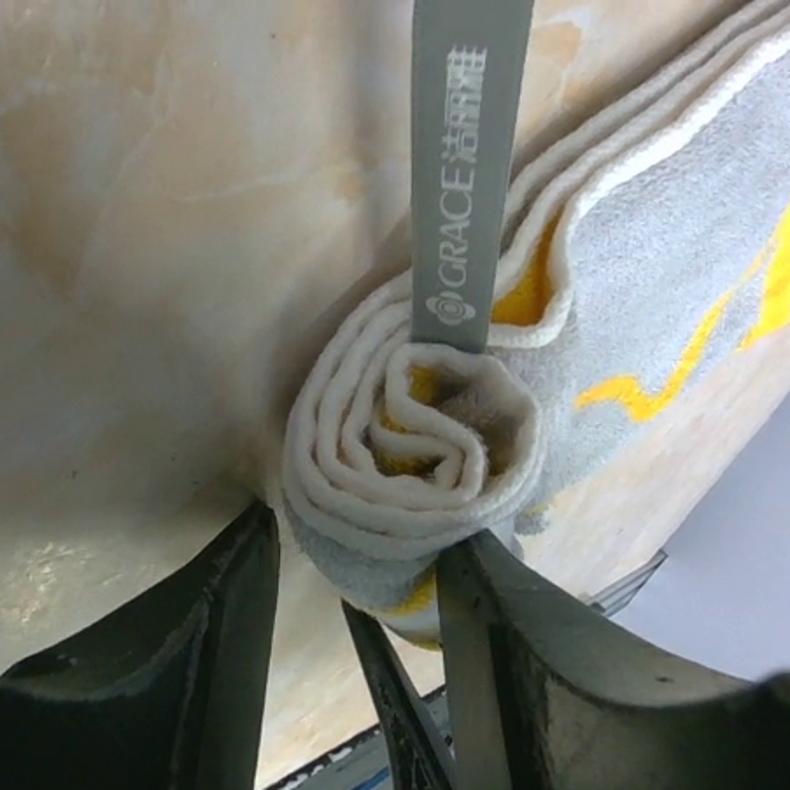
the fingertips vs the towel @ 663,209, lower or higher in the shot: Lower.
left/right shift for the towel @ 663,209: 6.6 centimeters to the right.
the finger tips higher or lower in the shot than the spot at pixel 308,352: Lower.
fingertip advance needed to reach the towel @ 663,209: 5.5 centimeters.
